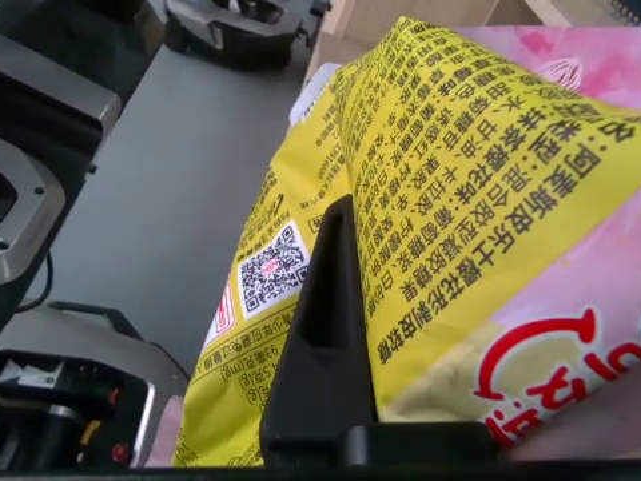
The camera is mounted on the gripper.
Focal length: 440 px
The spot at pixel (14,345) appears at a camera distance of 82.4 centimetres.
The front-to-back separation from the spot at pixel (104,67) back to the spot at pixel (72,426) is 31.4 centimetres.
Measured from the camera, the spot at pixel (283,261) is 11.5 centimetres away.
